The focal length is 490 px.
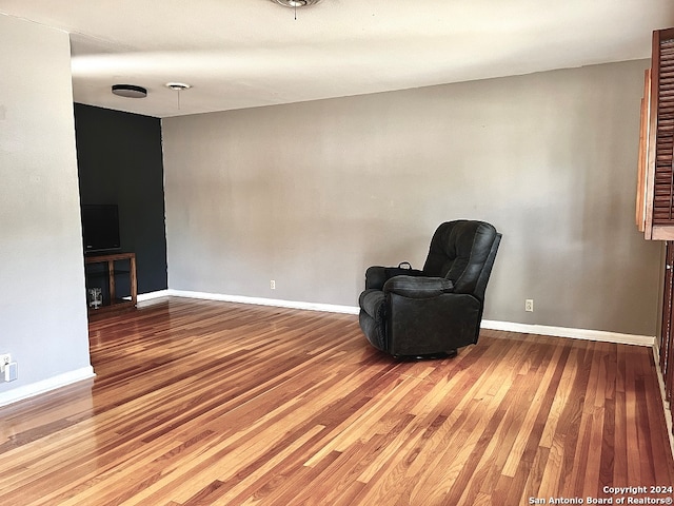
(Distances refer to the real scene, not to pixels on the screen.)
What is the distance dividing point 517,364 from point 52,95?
3.60 m

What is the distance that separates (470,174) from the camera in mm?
4527

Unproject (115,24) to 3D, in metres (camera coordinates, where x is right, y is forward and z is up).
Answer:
(-1.37, 3.03, 1.40)

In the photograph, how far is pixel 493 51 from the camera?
141 inches

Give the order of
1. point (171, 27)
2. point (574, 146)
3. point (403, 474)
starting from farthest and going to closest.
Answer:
point (574, 146), point (171, 27), point (403, 474)

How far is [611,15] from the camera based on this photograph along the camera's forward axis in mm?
2891

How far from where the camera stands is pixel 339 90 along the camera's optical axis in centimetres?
483

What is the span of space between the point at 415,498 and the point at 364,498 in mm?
199

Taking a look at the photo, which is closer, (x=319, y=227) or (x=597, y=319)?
(x=597, y=319)

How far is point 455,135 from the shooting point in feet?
15.0

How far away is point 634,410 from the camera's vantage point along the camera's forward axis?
107 inches

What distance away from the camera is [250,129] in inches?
225

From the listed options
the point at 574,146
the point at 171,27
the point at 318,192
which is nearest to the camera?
the point at 171,27

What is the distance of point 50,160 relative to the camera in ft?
10.1

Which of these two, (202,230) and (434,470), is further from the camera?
(202,230)

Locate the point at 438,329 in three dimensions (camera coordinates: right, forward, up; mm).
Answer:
(741, 3586, -557)

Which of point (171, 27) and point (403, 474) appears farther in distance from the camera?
point (171, 27)

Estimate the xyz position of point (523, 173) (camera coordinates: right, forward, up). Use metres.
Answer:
(1.64, 4.30, 0.70)

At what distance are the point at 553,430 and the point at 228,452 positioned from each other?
5.30 feet

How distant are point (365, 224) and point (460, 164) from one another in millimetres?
1132

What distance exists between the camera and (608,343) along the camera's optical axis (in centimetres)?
405

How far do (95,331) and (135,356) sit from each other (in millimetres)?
1053

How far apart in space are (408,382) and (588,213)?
2.18 m
